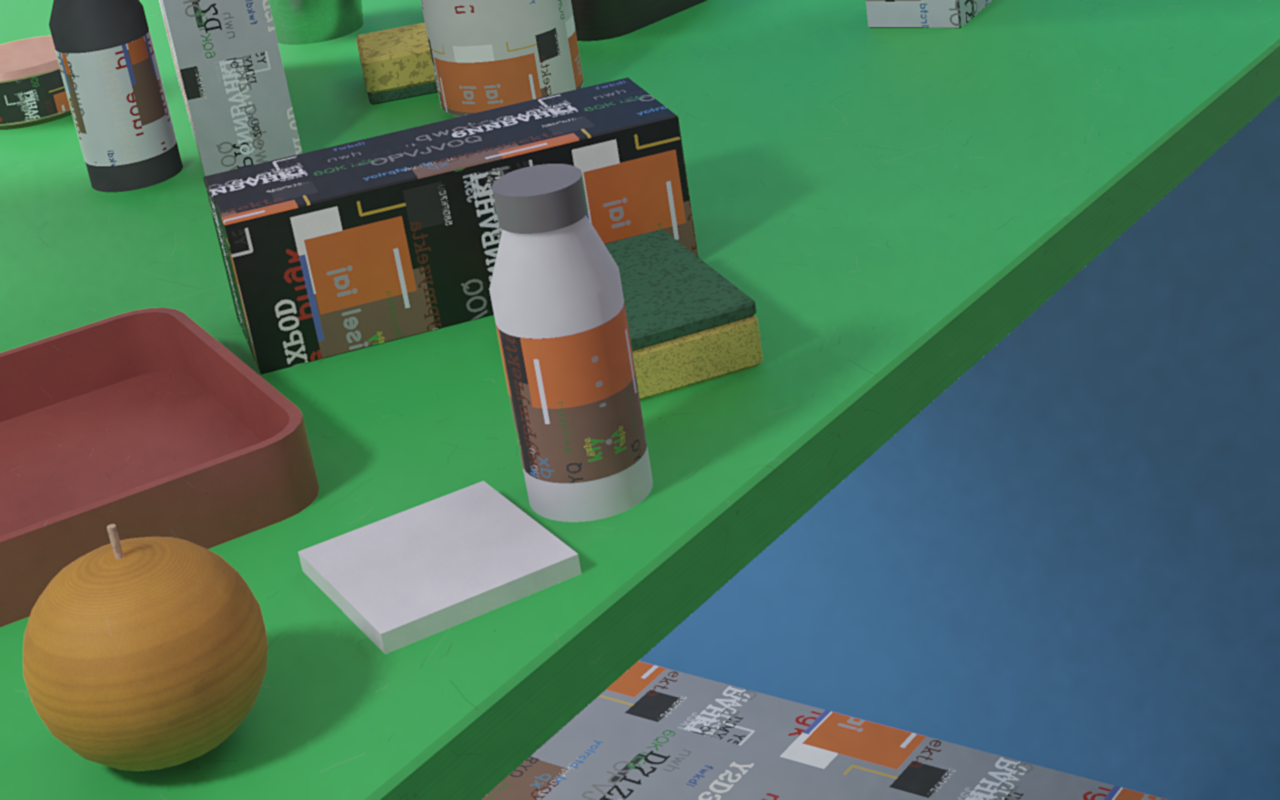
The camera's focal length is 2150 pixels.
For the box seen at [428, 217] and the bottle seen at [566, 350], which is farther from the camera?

The more distant is the box.

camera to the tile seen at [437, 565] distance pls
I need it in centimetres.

About 70.8 cm from the camera.

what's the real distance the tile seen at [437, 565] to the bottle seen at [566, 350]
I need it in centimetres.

My estimate is 8.2 cm.

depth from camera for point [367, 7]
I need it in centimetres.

143.9 cm.

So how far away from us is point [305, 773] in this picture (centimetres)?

Around 62.2 cm.

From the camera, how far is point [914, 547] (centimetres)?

That's 193.4 cm.

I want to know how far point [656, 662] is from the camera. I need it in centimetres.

It's about 220.4 cm away.

